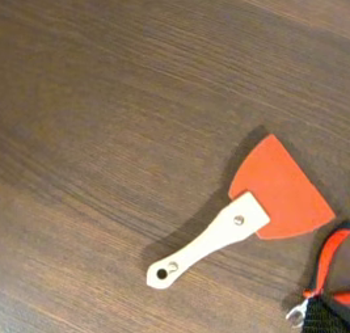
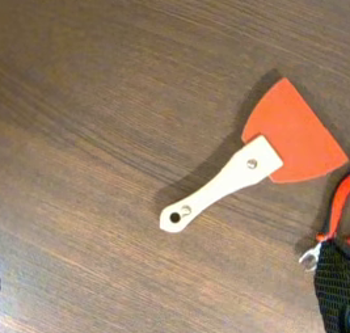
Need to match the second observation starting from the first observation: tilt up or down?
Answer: down
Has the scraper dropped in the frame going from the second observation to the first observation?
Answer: yes
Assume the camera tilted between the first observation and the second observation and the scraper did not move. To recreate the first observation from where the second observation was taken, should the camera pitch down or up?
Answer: up
